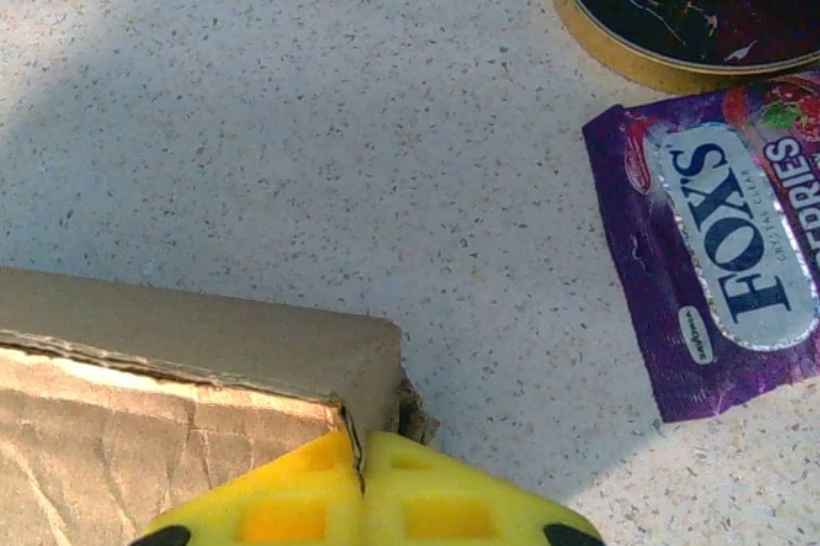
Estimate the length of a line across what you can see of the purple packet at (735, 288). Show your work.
Physical size ~ 12.6 cm
Edge pixels: (700, 95), (755, 395)
Size in pixels = sqrt((755 - 700)**2 + (395 - 95)**2) = 305 px
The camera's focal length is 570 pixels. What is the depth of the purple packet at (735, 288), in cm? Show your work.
Distance from the camera = focal length * physical size / size in pixels = 570 * 12.6 / 305 = 23.5 cm
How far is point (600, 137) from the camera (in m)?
0.261
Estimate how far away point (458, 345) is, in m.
0.260
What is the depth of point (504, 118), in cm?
28.4
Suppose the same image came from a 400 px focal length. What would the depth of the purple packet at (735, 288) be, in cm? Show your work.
Distance from the camera = focal length * physical size / size in pixels = 400 * 12.6 / 305 = 16.5 cm
